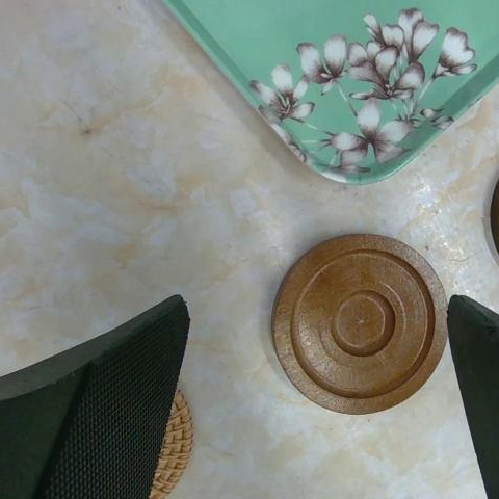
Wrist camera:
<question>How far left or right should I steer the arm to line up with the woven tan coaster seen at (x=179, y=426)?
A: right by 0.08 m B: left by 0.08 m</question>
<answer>B</answer>
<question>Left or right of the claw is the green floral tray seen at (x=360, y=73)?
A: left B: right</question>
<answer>B</answer>
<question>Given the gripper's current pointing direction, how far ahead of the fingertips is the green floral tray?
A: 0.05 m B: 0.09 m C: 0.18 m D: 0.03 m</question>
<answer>C</answer>
